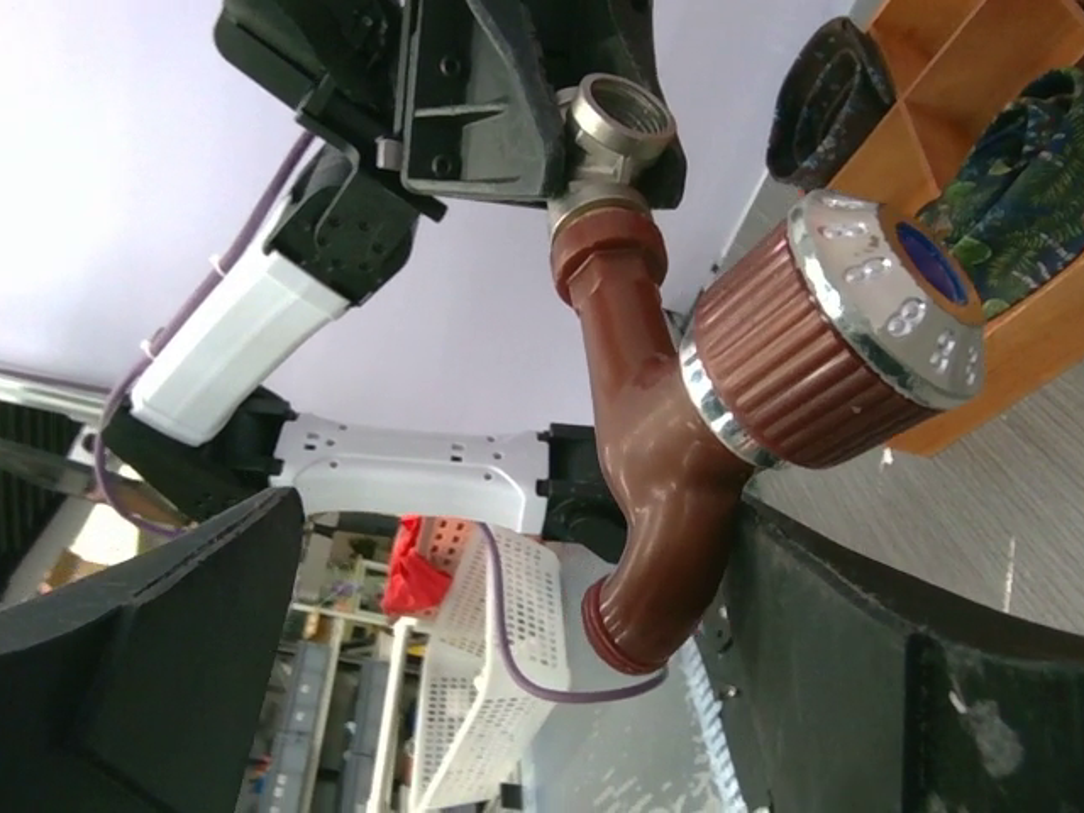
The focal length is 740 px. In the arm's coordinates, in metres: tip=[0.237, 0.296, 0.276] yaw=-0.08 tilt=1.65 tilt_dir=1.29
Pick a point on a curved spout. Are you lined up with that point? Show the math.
Curved spout: pixel (673, 473)
Going straight down, the gripper lands: right of the picture
Error right in the picture ≈ 0.033 m (measured parallel to the ground, though from here the point appears left of the landing spot)
Error up in the picture ≈ -0.017 m
Picture right, in the arm's axes = (cos(yaw), sin(yaw)) = (cos(-0.08), sin(-0.08)) = (0.997, -0.080)
Picture up, in the arm's axes = (-sin(yaw), cos(yaw)) = (0.080, 0.997)
Move = error right · picture right + error up · picture up = 0.033 · (0.997, -0.080) + (-0.017) · (0.080, 0.997) = (0.032, -0.020) m
Target = tip + move = (0.237, 0.296) + (0.032, -0.020) = (0.269, 0.276) m
Distance to move = √(0.032² + (-0.020)²) = 0.038 m
Lined up (within 0.02 m)? 0.038 ≥ 0.02, so no
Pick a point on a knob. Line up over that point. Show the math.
Knob: pixel (834, 342)
Going straight down, the gripper lands: right of the picture
Error right in the picture ≈ 0.067 m (measured parallel to the ground, though from here the point appears left of the landing spot)
Error up in the picture ≈ -0.024 m
Picture right, in the arm's axes = (cos(yaw), sin(yaw)) = (cos(-0.08), sin(-0.08)) = (0.997, -0.080)
Picture up, in the arm's axes = (-sin(yaw), cos(yaw)) = (0.080, 0.997)
Move = error right · picture right + error up · picture up = 0.067 · (0.997, -0.080) + (-0.024) · (0.080, 0.997) = (0.065, -0.029) m
Target = tip + move = (0.237, 0.296) + (0.065, -0.029) = (0.302, 0.267) m
Distance to move = √(0.065² + (-0.029)²) = 0.071 m
Already lined up (within 0.02 m)? 0.071 ≥ 0.02, so no
